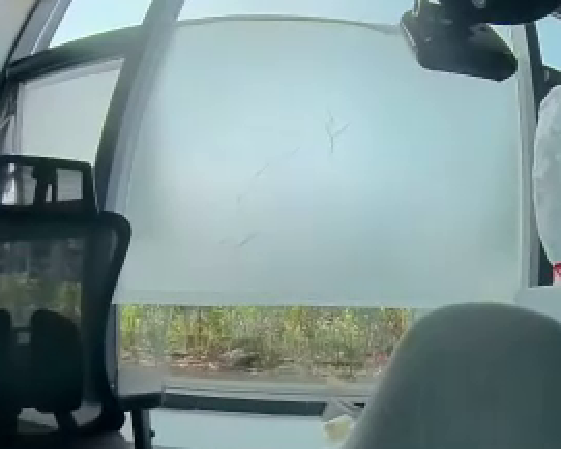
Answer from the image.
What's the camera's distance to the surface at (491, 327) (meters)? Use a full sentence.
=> The surface at (491, 327) has a depth from the camera of 0.307 m.
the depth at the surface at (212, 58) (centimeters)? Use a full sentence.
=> In this image, the depth of the surface at (212, 58) is roughly 137.3 cm.
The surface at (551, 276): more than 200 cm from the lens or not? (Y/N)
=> N.
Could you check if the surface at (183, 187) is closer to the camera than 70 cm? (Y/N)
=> N.
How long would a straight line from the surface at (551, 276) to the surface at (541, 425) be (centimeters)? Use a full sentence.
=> The surface at (551, 276) and the surface at (541, 425) sit about 91.7 cm from each other.
